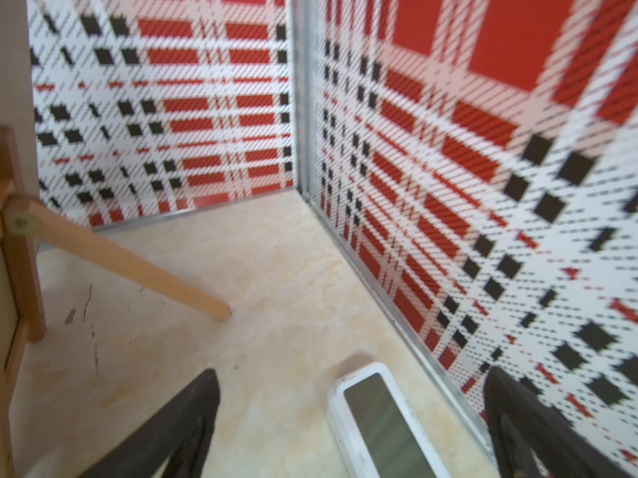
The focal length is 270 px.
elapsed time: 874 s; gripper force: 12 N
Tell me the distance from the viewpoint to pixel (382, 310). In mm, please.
403
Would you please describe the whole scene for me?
A pale, beige surface is bordered by two upright panels with red, white and black patterns that meet at a corner. A light wooden piece with a slanted rod stands on the left, and a white object with a dark rectangular panel lies near the front. Two dark, blurry gripper fingers show at the bottom edge.
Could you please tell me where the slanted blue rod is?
The slanted rod is light wood-coloured, not blue, and it's on the left.
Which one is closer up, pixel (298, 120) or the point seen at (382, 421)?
point seen at (382, 421)
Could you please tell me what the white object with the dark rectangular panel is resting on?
It is resting on the pale, beige surface.
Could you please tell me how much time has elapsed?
The elapsed time is 874 s.
